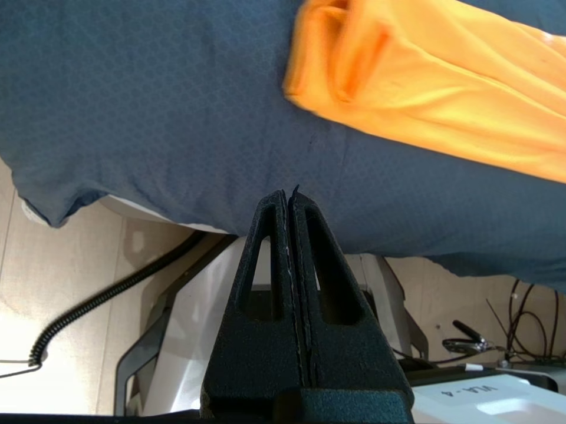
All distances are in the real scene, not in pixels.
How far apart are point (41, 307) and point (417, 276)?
0.910m

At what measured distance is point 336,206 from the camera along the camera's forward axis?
37.2 centimetres

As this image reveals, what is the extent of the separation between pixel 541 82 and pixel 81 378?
86.9 cm

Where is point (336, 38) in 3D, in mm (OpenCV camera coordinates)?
(37, -121, 272)

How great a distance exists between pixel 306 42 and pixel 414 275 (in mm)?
917

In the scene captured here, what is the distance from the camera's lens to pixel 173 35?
25.0 cm

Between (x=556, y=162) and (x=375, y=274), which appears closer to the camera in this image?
(x=556, y=162)

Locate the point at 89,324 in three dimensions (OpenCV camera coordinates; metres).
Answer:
(-0.393, 0.229, 0.748)

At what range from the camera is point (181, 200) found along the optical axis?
35.2cm

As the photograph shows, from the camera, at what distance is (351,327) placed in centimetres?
8.1

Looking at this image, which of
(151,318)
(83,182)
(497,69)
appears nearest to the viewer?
(83,182)

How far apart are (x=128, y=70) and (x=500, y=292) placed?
1.263 metres

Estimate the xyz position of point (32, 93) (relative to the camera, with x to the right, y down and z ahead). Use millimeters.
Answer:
(-166, -79, 241)

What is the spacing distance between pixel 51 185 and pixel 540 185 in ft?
1.544

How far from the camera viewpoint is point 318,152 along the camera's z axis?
316 mm

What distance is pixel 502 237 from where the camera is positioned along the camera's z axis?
1.483 feet

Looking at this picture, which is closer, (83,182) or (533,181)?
(83,182)

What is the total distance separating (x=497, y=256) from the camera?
54.5cm

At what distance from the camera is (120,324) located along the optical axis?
77.3cm

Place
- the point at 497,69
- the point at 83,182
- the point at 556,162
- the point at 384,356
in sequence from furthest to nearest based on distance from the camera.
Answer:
the point at 556,162 → the point at 497,69 → the point at 83,182 → the point at 384,356

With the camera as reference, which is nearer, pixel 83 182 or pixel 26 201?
pixel 83 182

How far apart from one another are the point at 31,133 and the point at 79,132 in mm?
37

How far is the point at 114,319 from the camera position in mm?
768
